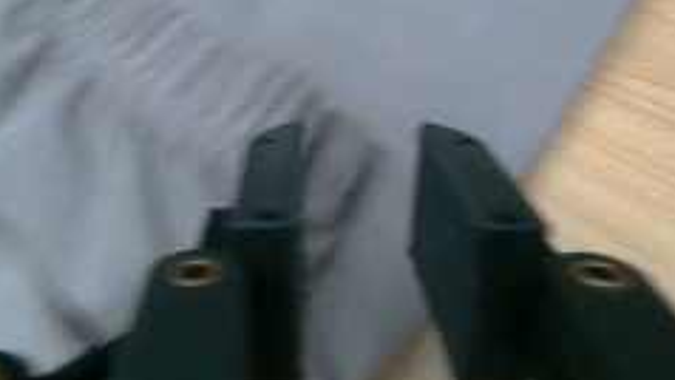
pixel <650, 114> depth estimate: 7 inches
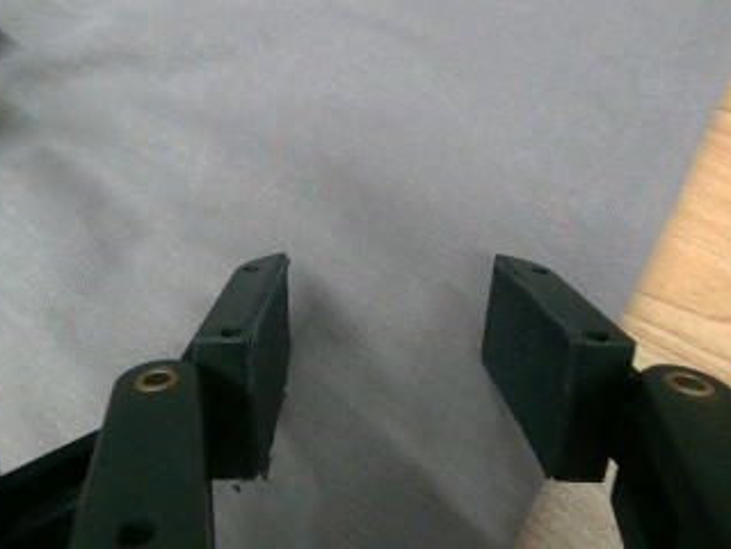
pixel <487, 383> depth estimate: 4 inches
